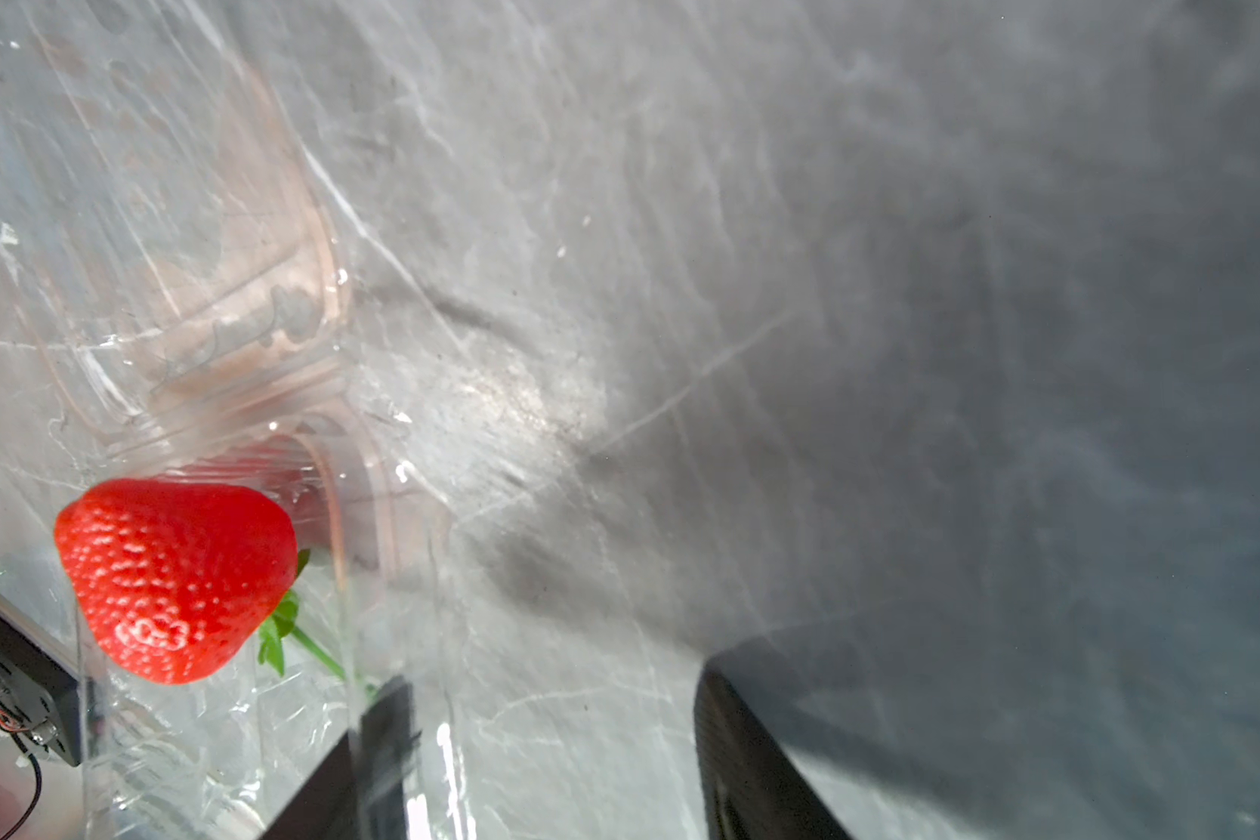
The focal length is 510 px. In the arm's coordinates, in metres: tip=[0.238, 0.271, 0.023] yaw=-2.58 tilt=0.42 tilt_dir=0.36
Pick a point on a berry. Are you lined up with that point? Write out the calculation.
Berry: pixel (179, 576)
Spot straight below the gripper: (582, 656)
Gap right in the picture ≈ -0.074 m
Gap up in the picture ≈ 0.017 m
Picture right, in the arm's axes = (cos(yaw), sin(yaw)) = (cos(-2.58), sin(-2.58)) = (-0.846, -0.533)
Picture up, in the arm's axes = (-sin(yaw), cos(yaw)) = (0.533, -0.846)
Move = gap right × picture right + gap up × picture up = -0.074 × (-0.846, -0.533) + 0.017 × (0.533, -0.846) = (0.072, 0.025) m
Goal = tip + move = (0.238, 0.271) + (0.072, 0.025) = (0.310, 0.296) m
Length of the move = √(0.072² + 0.025²) = 0.076 m
Lined up (within 0.02 m)? 0.076 ≥ 0.02, so no
